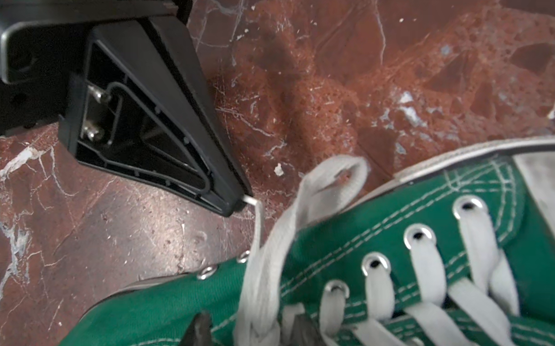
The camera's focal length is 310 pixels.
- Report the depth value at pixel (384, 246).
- 118 mm
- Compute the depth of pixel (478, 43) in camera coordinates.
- 160 mm
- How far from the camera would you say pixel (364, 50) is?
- 171 mm
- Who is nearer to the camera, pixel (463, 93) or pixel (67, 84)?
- Pixel (67, 84)
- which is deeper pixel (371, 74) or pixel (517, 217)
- Pixel (371, 74)
